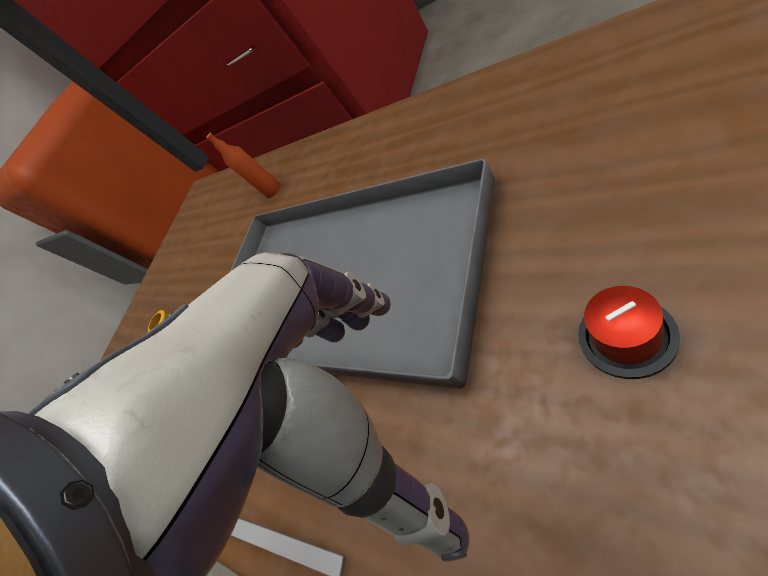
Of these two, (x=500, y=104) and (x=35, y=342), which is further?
(x=35, y=342)

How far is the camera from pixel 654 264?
450 mm

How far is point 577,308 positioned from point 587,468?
18.3 centimetres

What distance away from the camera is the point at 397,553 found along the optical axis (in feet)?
1.514

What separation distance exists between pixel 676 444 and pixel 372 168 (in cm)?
71.1

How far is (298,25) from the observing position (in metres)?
1.819

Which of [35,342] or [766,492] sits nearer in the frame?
[766,492]

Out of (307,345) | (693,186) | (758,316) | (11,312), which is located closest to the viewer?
(758,316)

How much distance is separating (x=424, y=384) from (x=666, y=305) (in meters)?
0.304

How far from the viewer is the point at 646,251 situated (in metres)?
0.462

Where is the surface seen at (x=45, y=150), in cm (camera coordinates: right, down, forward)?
(-187.8, -76.3, 211.8)

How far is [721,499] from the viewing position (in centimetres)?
33.6

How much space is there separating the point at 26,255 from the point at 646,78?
12.515 ft

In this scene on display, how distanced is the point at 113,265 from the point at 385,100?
2.082 m

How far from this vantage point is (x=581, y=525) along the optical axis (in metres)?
0.380

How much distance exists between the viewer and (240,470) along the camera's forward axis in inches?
3.03

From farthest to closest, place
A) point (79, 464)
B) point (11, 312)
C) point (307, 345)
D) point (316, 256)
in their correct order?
1. point (11, 312)
2. point (316, 256)
3. point (307, 345)
4. point (79, 464)

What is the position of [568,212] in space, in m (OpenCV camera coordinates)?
(0.262, -0.107, 0.542)

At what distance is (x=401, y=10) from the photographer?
2572mm

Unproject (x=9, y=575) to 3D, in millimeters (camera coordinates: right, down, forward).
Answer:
(-44, 34, 45)

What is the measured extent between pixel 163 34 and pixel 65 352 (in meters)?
2.489

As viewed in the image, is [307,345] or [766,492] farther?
[307,345]

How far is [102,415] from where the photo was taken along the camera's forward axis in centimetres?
6.6
